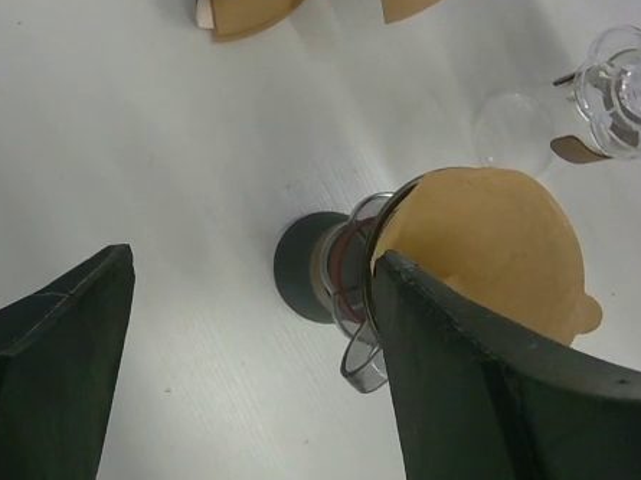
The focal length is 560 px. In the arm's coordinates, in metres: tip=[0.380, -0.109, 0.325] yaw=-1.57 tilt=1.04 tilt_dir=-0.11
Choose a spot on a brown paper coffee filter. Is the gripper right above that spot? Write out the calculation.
Brown paper coffee filter: at (487, 231)
Spot straight below the gripper: (187, 277)
Offset right in the image ≈ 0.135 m
Offset up in the image ≈ 0.019 m
Image right, in the arm's axes = (cos(yaw), sin(yaw)) = (cos(-1.57), sin(-1.57)) = (0.001, -1.000)
Image up, in the arm's axes = (-sin(yaw), cos(yaw)) = (1.000, 0.001)
Move = offset right × image right + offset up × image up = 0.135 × (0.001, -1.000) + 0.019 × (1.000, 0.001) = (0.019, -0.135) m
Goal = tip + move = (0.380, -0.109) + (0.019, -0.135) = (0.399, -0.244) m
Distance to move = √(0.019² + (-0.135)²) = 0.136 m
Lined up (within 0.02 m)? 0.136 ≥ 0.02, so no
